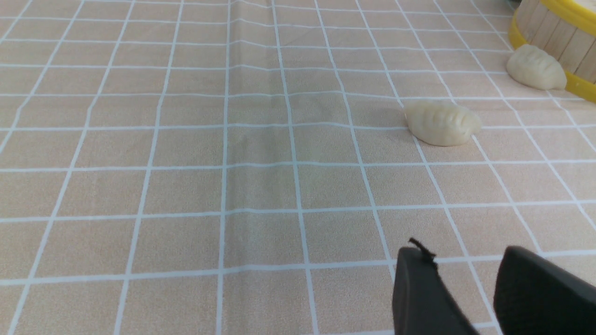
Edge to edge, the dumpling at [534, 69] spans 3.3 centimetres.
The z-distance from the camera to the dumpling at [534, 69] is 37.9 centimetres.
